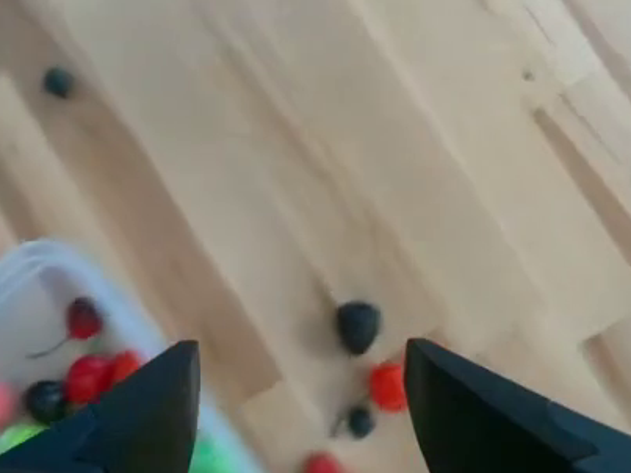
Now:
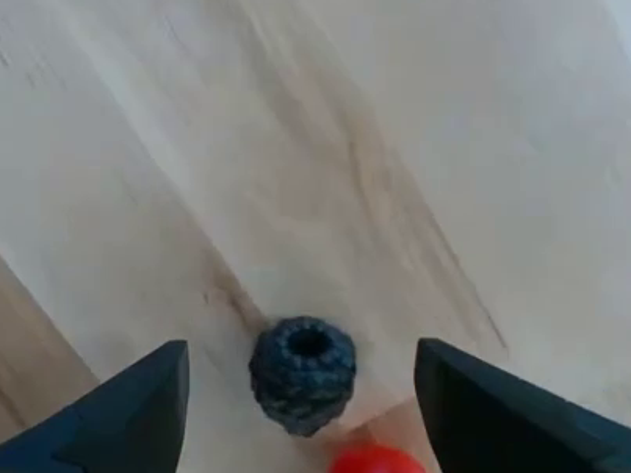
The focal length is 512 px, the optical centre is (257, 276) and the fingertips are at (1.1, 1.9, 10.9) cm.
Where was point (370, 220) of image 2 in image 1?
[379, 255]
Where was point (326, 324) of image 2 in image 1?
[366, 303]
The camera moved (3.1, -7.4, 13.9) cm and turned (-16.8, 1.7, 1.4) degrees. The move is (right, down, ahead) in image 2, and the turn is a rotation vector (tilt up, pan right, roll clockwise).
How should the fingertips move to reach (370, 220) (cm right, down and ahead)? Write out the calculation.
Same point in image 1: (379, 255)
Lens distortion: small
Corrected for the turn = (379, 255) rotated by (16.8, -1.7, -1.4) degrees = (367, 96)
Shift in y = 96 - 220 = -124 px
Pixels from centre = 96 - 276 = -180 px
Depth = (focal length · move down - pixels from centre · move ahead) / shift = (512 · (-7.4) - (-180) · 13.9) / (-124) = (-3788.8 - (-2502)) / (-124) = -1286.8 / (-124) = 10.4 cm
Right of the camera = (x - centre x) · depth / focal length = (370 - 257) · 10.4 / 512 = 2.3 cm
Down from the camera = (y - centre y) · depth / focal length = (220 - 276) · 10.4 / 512 = -1.1 cm
Offset = (right, down, depth) - fingertips = (2.3, -1.1, 10.4) - (1.1, 1.9, 10.9) = (1.2, -3.0, -0.5) cm
If I closed now, would that point be between the fingertips? no
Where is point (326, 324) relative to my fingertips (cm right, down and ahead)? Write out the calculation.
Same point in image 1: (366, 303)
Lens distortion: small
Corrected for the turn = (366, 303) rotated by (16.8, -1.7, -1.4) degrees = (352, 148)
Shift in y = 148 - 324 = -176 px
Pixels from centre = 148 - 276 = -128 px
Depth = (focal length · move down - pixels from centre · move ahead) / shift = (512 · (-7.4) - (-128) · 13.9) / (-176) = (-3788.8 - (-1779.2)) / (-176) = -2009.6 / (-176) = 11.4 cm
Right of the camera = (x - centre x) · depth / focal length = (326 - 257) · 11.4 / 512 = 1.5 cm
Down from the camera = (y - centre y) · depth / focal length = (324 - 276) · 11.4 / 512 = 1.1 cm
Offset = (right, down, depth) - fingertips = (1.5, 1.1, 11.4) - (1.1, 1.9, 10.9) = (0.4, -0.8, 0.5) cm
If I closed now, would that point be between the fingertips? maybe
